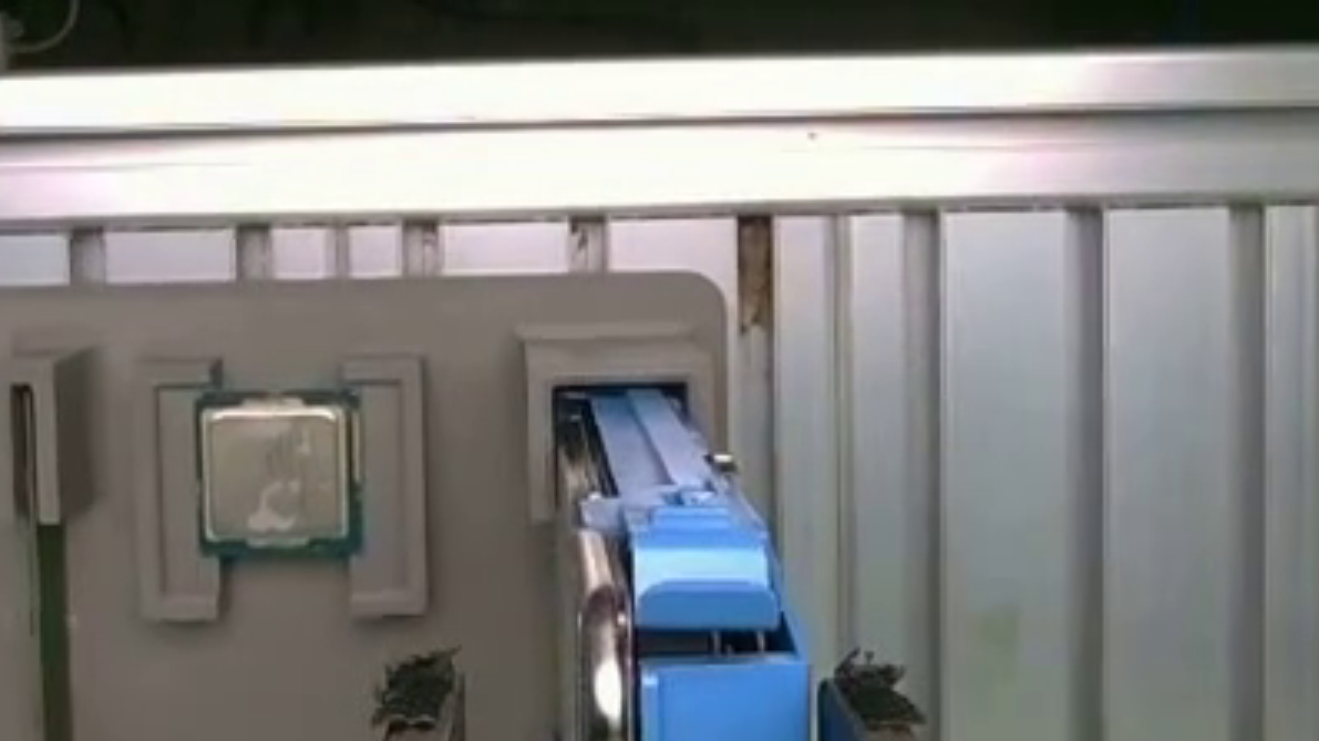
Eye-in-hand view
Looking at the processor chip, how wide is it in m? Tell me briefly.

Somewhere near 0.04 meters.

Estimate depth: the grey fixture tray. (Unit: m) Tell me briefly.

Somewhere near 0.31 meters.

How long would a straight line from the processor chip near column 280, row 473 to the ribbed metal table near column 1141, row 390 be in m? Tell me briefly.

I'd say 0.21 meters.

